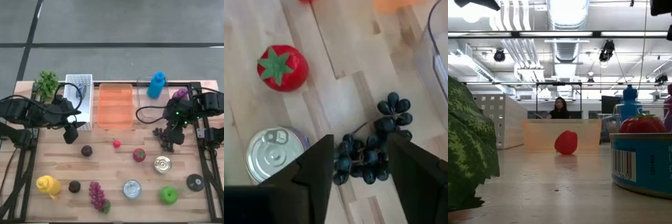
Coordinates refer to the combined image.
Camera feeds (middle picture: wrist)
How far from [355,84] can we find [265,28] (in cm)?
16.9

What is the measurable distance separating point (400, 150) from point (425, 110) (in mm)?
229

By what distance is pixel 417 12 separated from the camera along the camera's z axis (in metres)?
0.291

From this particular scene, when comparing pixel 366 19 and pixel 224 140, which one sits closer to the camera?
pixel 366 19

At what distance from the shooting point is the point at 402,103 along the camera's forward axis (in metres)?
0.269

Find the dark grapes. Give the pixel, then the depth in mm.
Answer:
(366, 154), 262 mm

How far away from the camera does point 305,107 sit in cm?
31.6

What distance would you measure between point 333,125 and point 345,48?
4.71 inches

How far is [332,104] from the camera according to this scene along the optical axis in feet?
1.017

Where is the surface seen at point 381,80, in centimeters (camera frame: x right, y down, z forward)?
(6.9, -4.7, 29.9)

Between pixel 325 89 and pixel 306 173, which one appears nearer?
pixel 306 173

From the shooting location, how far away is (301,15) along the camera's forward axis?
31.7 centimetres

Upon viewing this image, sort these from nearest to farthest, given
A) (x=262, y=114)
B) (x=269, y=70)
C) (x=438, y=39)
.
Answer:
(x=269, y=70)
(x=438, y=39)
(x=262, y=114)

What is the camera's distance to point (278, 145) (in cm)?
28.0

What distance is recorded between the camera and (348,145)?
0.898 ft

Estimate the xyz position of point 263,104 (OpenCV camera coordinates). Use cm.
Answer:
(-11.4, -1.1, 32.6)

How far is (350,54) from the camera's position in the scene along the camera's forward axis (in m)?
0.306

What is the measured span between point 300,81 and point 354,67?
8.5 centimetres
